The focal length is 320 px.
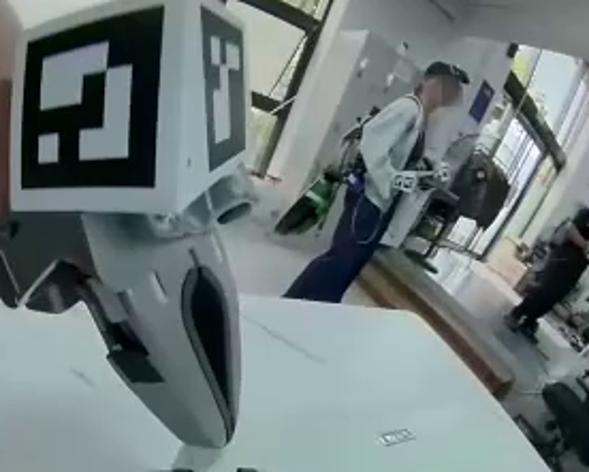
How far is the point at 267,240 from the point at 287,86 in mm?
1515

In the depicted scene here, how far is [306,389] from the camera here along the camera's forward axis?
1.015ft

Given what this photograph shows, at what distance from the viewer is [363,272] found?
3.01 m

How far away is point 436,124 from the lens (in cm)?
157.9

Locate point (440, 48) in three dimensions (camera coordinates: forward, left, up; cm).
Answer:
(329.9, -156.4, 197.7)

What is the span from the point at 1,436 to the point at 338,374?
0.34m

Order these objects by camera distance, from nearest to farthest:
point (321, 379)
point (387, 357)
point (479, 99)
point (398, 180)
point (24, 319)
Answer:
point (24, 319), point (321, 379), point (387, 357), point (398, 180), point (479, 99)

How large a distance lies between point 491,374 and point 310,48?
121.20 inches

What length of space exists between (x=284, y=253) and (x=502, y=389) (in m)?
2.02

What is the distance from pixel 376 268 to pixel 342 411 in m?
2.94

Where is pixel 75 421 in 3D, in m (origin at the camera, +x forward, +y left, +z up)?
(0.162, 0.148, -0.124)

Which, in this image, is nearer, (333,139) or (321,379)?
(321,379)

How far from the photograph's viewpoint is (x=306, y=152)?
281.7cm

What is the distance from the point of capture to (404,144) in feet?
5.06

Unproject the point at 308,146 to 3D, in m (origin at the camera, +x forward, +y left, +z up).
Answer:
(2.808, -0.126, 0.751)

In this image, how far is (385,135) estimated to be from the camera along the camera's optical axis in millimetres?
1532

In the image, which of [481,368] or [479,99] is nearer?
[481,368]

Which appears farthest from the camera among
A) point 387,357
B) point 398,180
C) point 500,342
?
point 500,342

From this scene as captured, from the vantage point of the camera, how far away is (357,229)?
1642 millimetres

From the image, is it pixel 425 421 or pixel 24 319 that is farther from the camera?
pixel 425 421

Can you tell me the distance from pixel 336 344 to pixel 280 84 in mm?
3148

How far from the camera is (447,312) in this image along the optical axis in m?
2.67

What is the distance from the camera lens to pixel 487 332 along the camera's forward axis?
2.71 m
